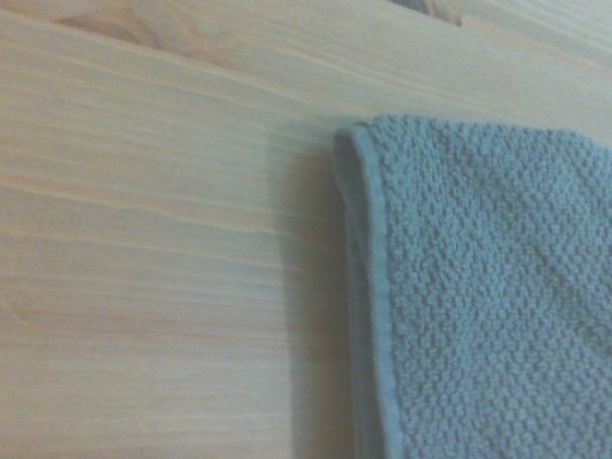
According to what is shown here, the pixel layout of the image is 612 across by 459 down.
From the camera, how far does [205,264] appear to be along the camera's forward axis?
0.635ft

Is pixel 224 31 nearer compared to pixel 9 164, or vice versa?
pixel 9 164

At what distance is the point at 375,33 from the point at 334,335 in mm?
118

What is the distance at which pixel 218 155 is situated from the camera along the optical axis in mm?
205

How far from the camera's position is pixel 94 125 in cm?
18.7

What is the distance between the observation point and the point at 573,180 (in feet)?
0.811

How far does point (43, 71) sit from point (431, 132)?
121 millimetres

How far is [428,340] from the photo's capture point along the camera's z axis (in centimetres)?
19.9

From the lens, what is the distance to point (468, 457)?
0.201 metres

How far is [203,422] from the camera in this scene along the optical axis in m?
0.182

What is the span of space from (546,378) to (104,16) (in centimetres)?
18.2

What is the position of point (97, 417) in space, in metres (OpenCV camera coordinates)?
(-0.052, 0.047, 0.169)

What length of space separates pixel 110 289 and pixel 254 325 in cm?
4.3

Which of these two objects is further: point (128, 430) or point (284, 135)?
point (284, 135)

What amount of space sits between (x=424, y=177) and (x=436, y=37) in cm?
8.4

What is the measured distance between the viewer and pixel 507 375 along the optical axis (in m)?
0.217

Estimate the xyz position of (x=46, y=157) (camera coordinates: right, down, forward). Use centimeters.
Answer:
(-6.9, -1.9, 17.8)

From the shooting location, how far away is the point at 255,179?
0.689 feet

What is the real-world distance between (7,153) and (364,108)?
0.122m

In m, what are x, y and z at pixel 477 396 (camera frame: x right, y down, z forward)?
(0.054, 0.053, 0.210)
